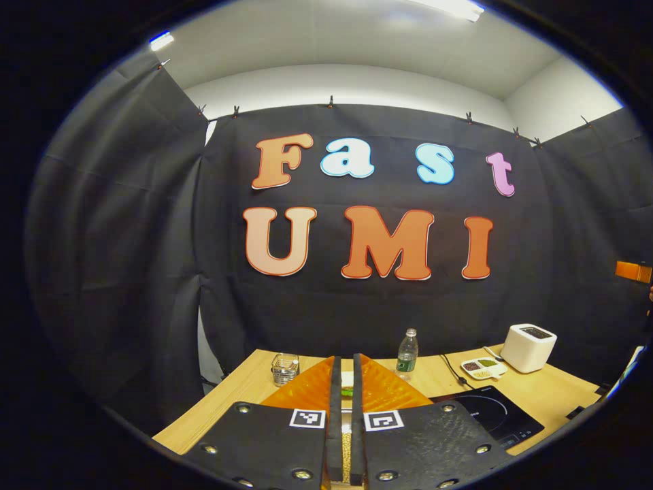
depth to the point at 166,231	71.7 centimeters.
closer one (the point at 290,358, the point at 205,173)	The point at 290,358.
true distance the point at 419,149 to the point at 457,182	23.7 centimeters.
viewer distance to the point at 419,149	81.2 centimeters.
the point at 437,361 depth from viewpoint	61.5 centimeters.
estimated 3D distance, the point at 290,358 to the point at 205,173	98.4 centimeters.
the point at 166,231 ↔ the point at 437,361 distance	120.2 centimeters.
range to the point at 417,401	7.1 centimeters.
